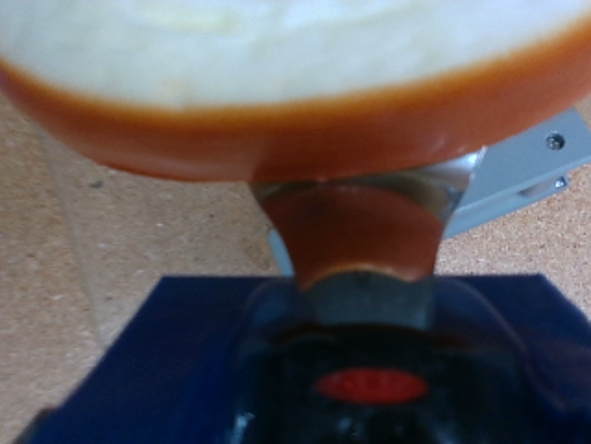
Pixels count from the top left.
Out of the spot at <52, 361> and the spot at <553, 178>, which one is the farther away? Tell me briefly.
The spot at <52, 361> is more distant.
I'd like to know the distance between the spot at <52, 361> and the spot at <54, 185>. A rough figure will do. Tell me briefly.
About 9 centimeters apart.
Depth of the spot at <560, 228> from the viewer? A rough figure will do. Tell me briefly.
About 27 centimeters from the camera.
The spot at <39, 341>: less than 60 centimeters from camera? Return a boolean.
true
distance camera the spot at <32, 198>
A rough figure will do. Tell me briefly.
Close to 29 centimeters.
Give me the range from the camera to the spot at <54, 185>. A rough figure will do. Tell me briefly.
The depth is 29 centimeters.
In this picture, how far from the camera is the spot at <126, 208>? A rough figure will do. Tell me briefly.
Depth: 29 centimeters.
